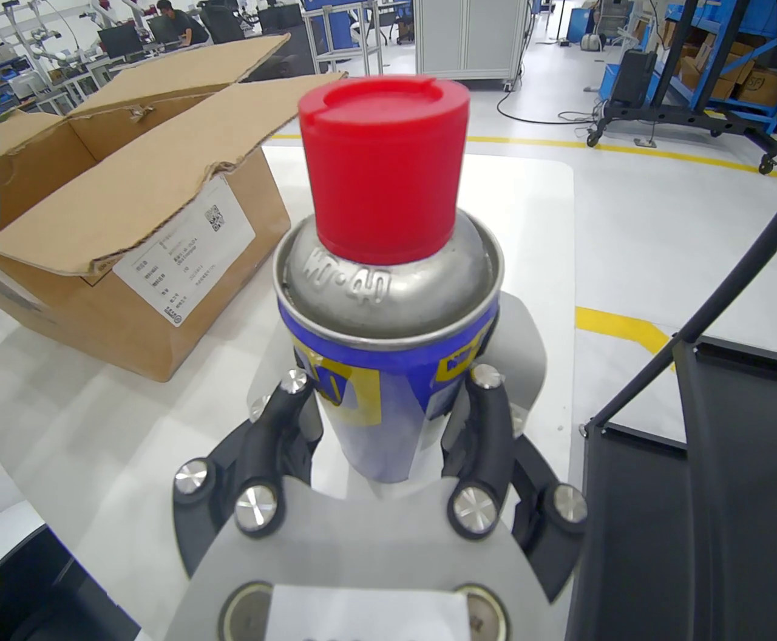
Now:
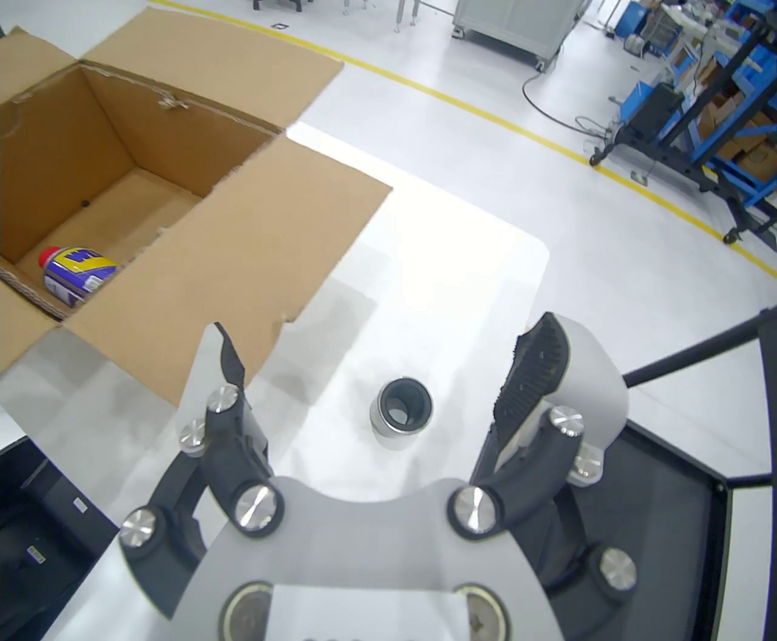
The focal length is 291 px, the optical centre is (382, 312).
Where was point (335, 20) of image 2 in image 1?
hidden
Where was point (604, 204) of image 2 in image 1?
[619, 174]
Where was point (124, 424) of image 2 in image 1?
[102, 438]
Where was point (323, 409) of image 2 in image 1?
hidden
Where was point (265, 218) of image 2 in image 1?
[205, 123]
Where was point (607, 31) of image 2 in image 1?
[560, 42]
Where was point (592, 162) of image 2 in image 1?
[590, 143]
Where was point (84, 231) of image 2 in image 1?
hidden
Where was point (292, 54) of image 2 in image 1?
[242, 45]
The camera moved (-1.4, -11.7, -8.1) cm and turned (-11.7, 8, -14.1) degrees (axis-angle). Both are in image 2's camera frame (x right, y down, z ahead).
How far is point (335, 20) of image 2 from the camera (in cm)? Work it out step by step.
In image 1: hidden, so can't triangulate
Depth by eye ≈ 236.1 cm
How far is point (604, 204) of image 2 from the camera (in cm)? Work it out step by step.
In image 1: (619, 174)
Lens distortion: too large to triangulate
Depth by eye ≈ 158.0 cm
